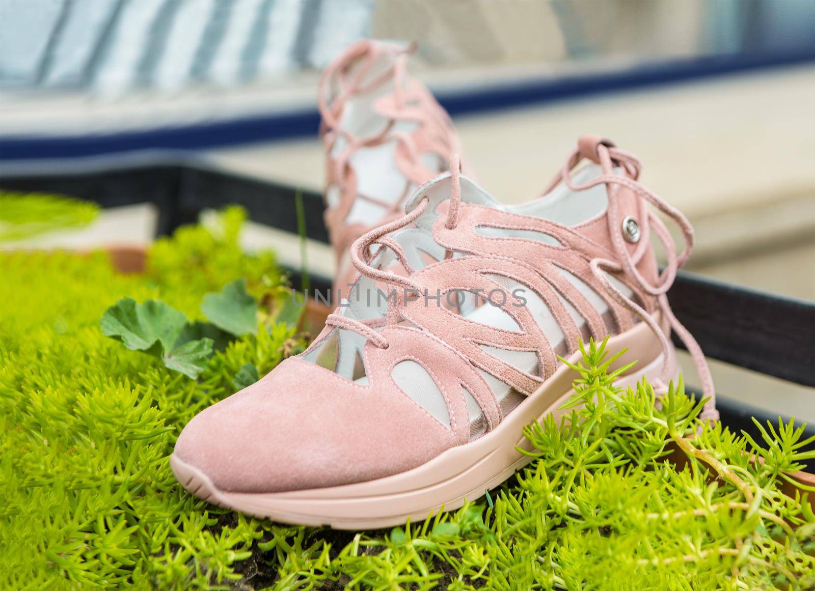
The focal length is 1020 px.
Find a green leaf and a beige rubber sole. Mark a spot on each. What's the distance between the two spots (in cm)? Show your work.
Green leaf: pixel (142, 324), depth ≈ 49.7 cm
Beige rubber sole: pixel (418, 481), depth ≈ 42.0 cm
Gap across the image ≈ 14.7 cm
Depth gap = 49.7 - 42.0 = 7.7 cm
Straight-line distance = √(gap across the image² + depth gap²) = √(14.7² + 7.7²) = 16.6 cm
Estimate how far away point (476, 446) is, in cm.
43.6
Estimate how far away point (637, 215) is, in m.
0.496
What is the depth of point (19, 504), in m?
0.405
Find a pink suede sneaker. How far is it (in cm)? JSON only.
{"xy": [447, 356], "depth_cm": 44.0}
